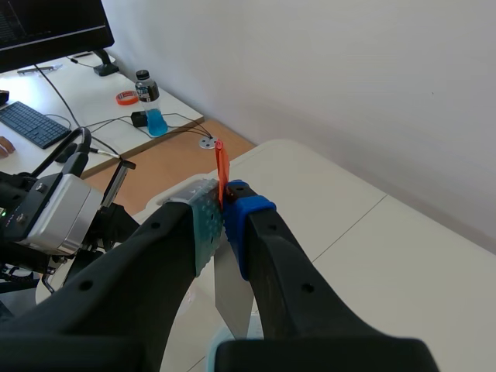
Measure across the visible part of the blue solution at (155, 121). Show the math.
Physical span ≈ 9.2 cm
Edges: (151, 109), (160, 135)
Span in pixels = √((160 − 151)² + (135 − 109)²) = 28 px
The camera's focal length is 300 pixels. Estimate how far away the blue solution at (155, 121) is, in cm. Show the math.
Distance = focal length × physical span / span in pixels = 300 × 9.2 / 28 = 98.6 cm
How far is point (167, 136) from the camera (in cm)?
107.8
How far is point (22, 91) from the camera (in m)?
1.353
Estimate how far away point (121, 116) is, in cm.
116.8
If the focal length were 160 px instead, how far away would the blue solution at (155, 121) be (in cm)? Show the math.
Distance = focal length × physical span / span in pixels = 160 × 9.2 / 28 = 52.6 cm
